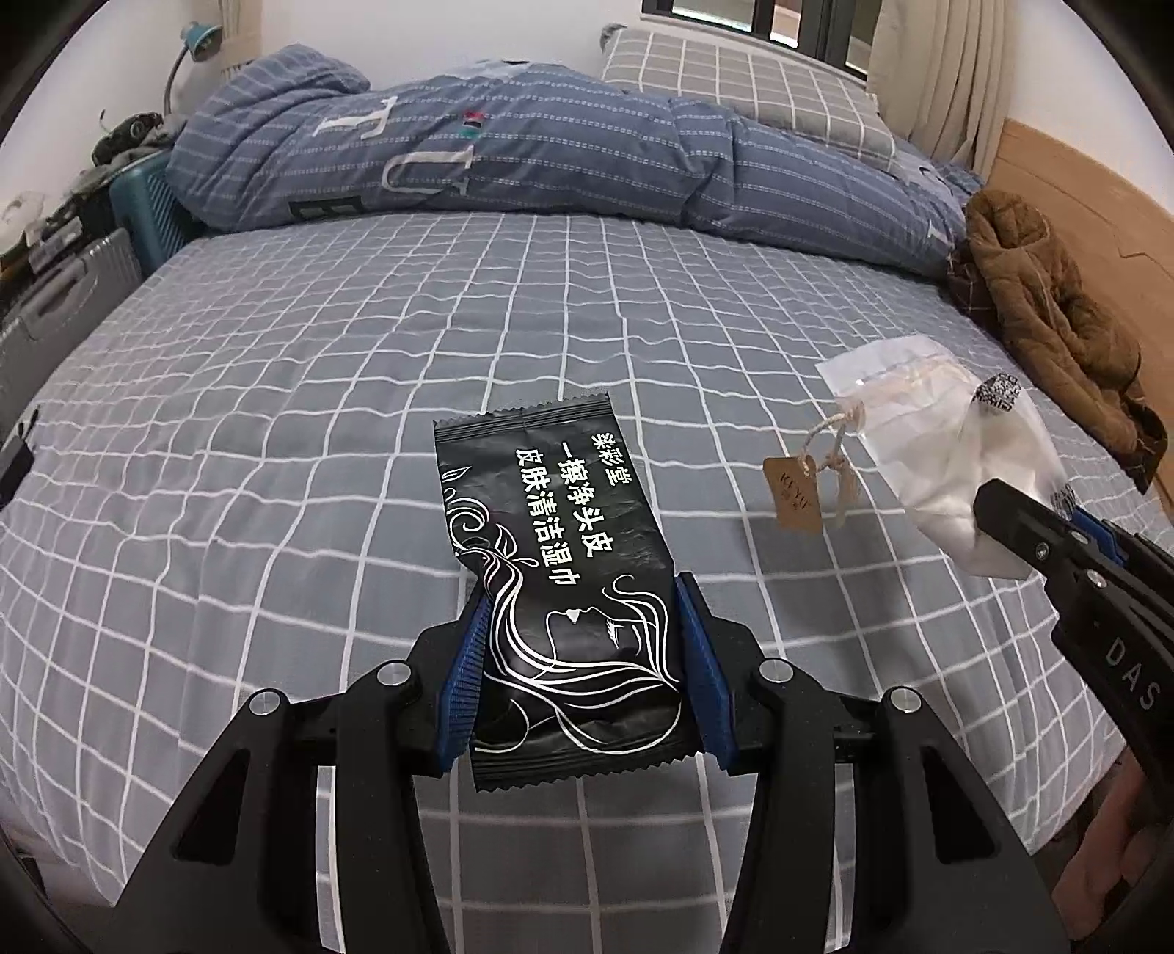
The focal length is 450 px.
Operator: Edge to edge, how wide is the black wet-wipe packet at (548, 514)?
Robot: 4.7 cm
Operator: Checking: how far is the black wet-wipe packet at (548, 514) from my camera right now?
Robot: 12.7 cm
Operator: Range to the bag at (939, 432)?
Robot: 12.0 cm
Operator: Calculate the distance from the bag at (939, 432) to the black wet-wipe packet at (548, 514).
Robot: 13.7 cm
